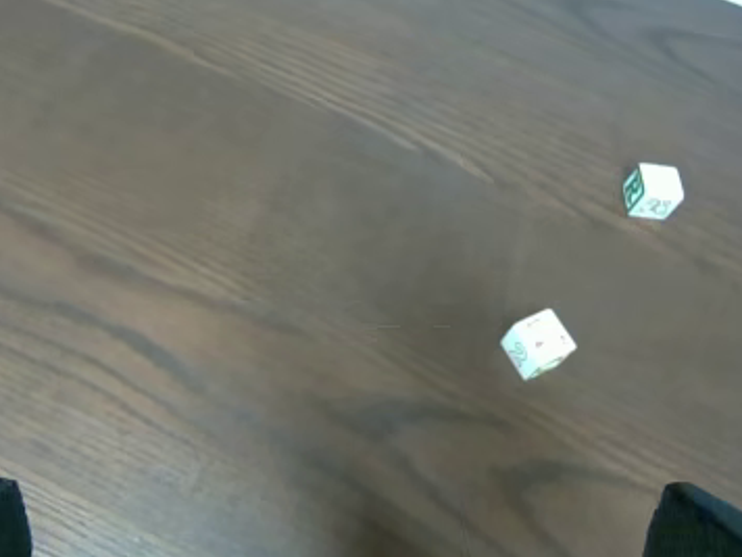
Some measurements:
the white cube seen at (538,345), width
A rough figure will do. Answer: It's about 4 centimeters across.
